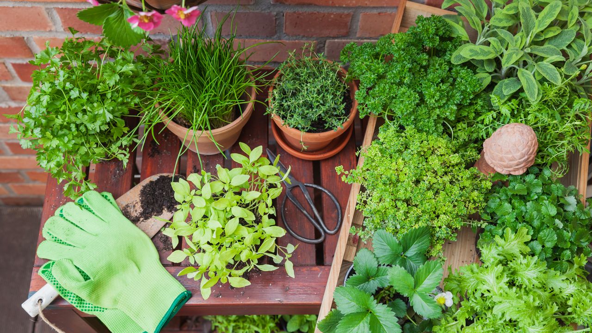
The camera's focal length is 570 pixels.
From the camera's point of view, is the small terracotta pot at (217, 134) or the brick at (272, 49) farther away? The brick
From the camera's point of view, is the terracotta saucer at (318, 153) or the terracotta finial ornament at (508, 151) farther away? The terracotta saucer
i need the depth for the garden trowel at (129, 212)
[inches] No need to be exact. Roughly 34 inches
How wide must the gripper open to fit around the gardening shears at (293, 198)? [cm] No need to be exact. Roughly 8 centimeters
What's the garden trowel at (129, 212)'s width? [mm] Roughly 79 millimeters
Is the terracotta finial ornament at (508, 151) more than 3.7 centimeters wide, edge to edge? Yes
